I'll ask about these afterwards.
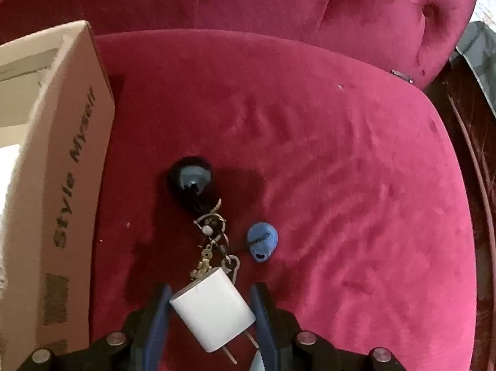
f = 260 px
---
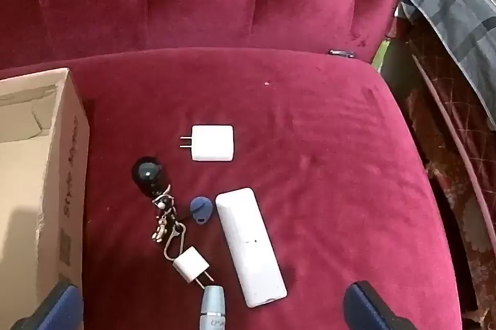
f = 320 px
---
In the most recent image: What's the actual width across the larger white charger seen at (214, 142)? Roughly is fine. About 53 millimeters.
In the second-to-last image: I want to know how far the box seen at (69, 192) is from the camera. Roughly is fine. About 157 millimeters.
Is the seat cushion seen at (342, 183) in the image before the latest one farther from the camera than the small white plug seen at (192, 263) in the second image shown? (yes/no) No.
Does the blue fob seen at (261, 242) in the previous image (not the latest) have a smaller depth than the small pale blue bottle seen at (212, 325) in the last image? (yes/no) Yes.
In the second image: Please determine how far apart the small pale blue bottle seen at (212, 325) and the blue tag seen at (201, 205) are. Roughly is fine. About 138 millimeters.
